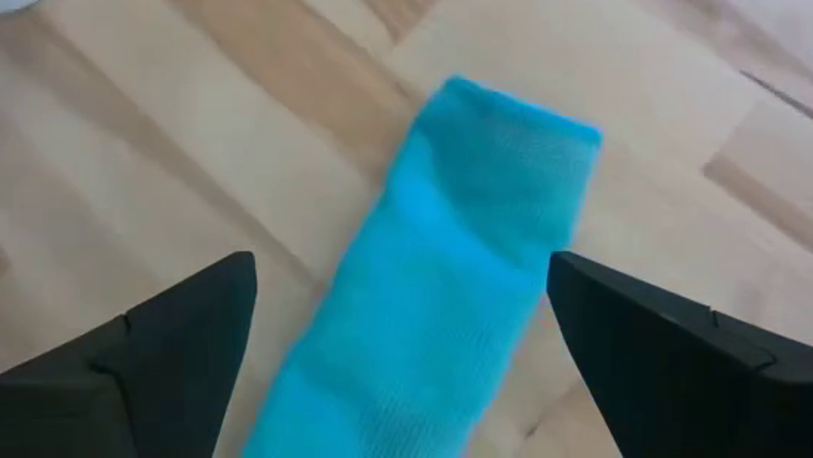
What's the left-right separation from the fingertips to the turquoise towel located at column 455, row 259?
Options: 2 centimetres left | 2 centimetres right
2 centimetres right
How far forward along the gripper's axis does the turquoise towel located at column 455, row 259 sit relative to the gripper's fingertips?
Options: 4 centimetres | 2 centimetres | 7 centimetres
7 centimetres
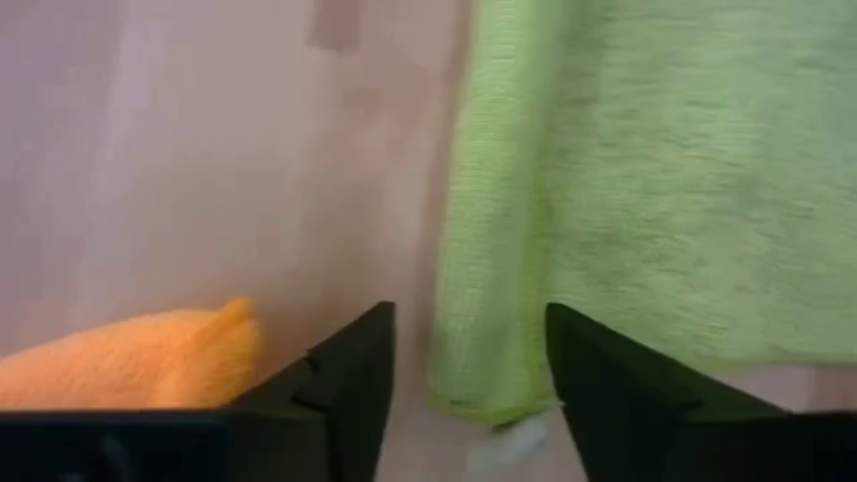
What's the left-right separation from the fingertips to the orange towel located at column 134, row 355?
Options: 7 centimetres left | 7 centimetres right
7 centimetres left
